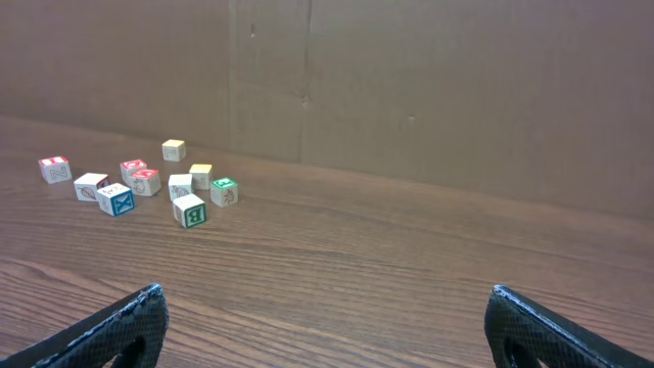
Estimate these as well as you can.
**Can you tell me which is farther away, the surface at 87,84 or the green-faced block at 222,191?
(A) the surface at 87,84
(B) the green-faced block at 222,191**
A

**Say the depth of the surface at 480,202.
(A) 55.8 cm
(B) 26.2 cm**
A

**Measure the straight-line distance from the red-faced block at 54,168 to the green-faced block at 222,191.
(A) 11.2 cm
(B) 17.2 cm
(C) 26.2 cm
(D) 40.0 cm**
C

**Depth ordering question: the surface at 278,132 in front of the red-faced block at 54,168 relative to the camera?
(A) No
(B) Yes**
A

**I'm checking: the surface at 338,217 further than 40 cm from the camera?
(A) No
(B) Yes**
B

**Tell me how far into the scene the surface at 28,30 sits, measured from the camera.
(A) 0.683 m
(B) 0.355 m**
A

